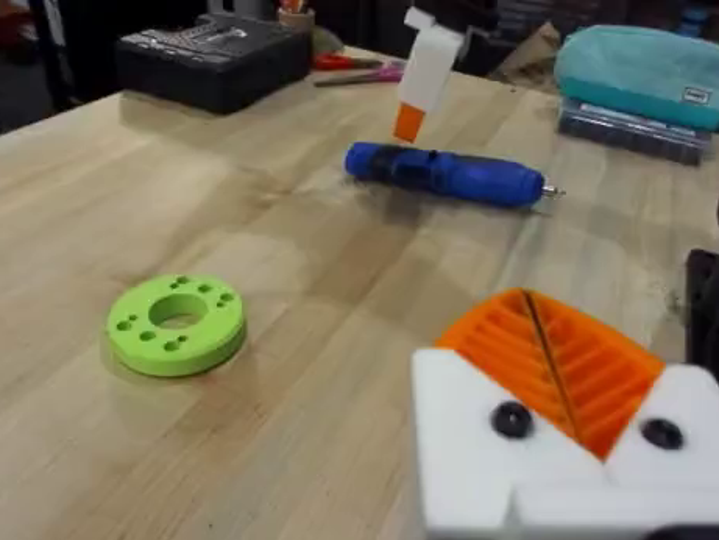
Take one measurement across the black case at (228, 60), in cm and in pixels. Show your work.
Real size ≈ 26.9 cm
Edge pixels: (121, 84), (311, 42)
Size in pixels = sqrt((311 - 121)^2 + (84 - 42)^2) = 195 px
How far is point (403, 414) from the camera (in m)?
0.362
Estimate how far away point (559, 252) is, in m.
0.540
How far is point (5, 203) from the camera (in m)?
0.503
